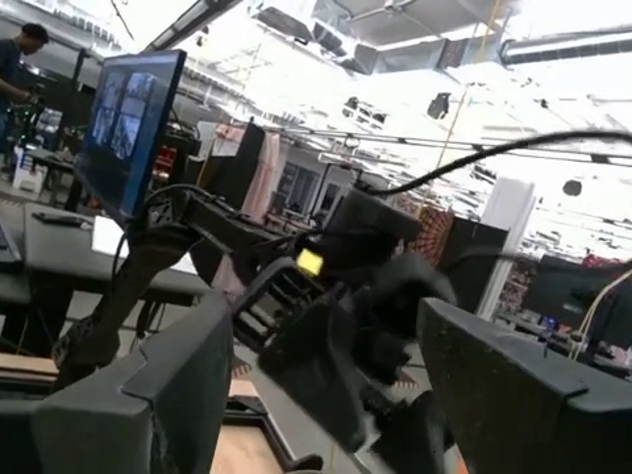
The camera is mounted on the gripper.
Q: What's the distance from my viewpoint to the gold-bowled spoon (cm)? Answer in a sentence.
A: I can't spot any gold-bowled spoon.
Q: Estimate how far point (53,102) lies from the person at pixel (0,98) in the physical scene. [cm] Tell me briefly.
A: roughly 89 centimetres
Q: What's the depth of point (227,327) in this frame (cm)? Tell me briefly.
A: Estimated at 10 centimetres.
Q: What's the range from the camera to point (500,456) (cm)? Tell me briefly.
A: Roughly 8 centimetres from the viewpoint.
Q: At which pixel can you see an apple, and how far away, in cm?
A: I can't find the apple in this picture.
